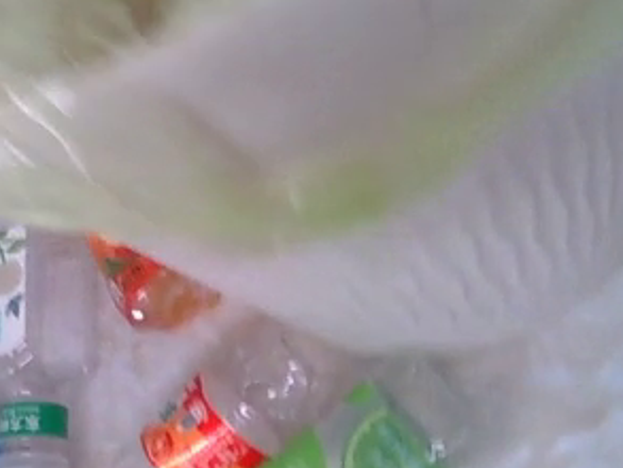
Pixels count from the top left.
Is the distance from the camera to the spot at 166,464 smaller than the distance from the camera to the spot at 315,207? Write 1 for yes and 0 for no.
0

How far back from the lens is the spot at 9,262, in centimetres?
45.7

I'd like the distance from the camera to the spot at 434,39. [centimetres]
16.1

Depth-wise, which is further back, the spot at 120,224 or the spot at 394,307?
spot at 394,307

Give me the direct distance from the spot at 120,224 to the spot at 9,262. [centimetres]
29.3

